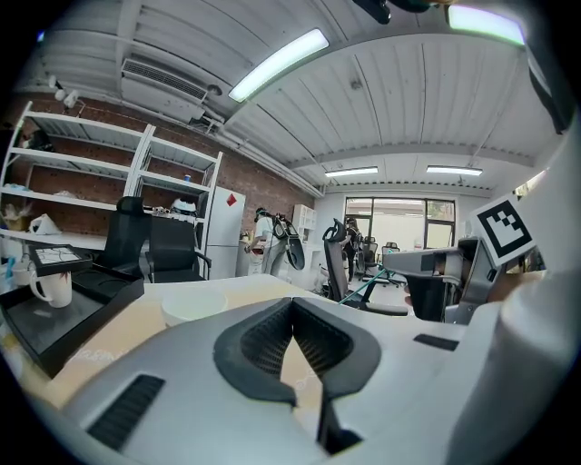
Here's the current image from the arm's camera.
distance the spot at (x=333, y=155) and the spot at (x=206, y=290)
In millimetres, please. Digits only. 3182
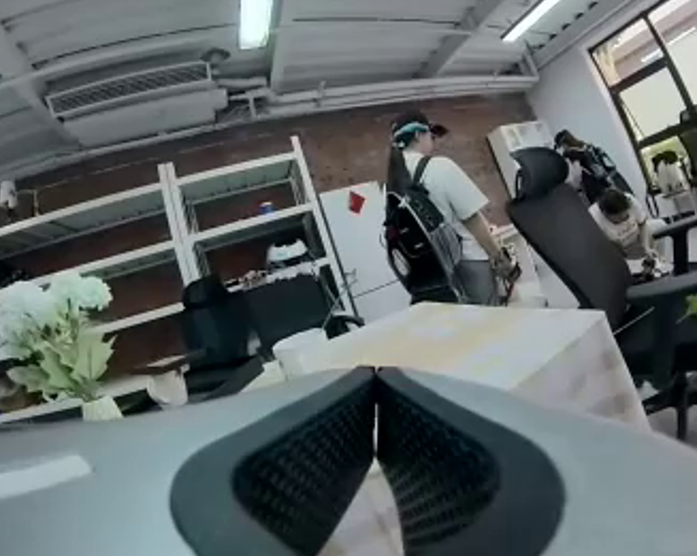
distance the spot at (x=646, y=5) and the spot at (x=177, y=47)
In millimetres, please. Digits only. 4897
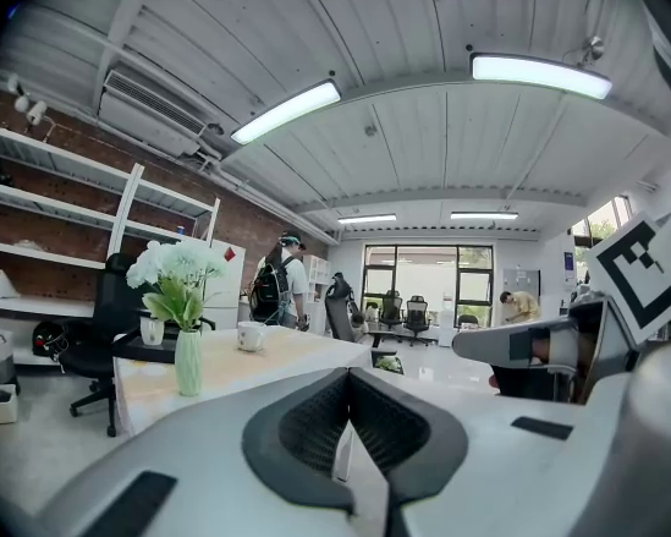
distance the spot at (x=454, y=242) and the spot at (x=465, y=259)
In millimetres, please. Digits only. 506
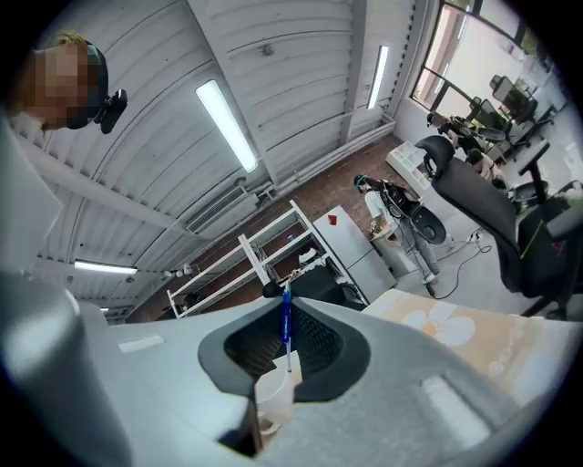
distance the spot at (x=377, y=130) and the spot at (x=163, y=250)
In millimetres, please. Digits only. 5502
